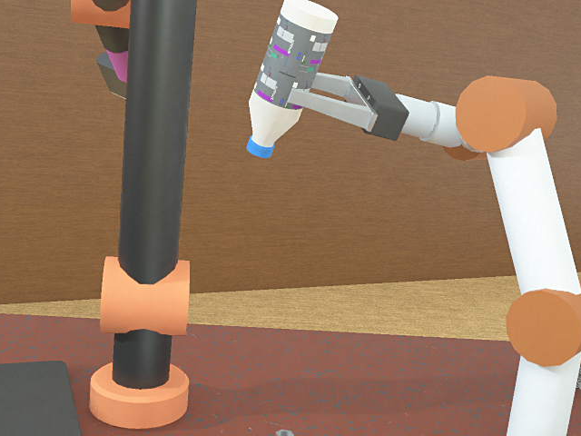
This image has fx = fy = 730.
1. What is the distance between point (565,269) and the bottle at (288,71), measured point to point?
34.2 centimetres
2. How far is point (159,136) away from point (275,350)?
38.7 centimetres
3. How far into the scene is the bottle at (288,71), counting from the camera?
76.3 centimetres
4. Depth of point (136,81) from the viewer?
64.9 centimetres
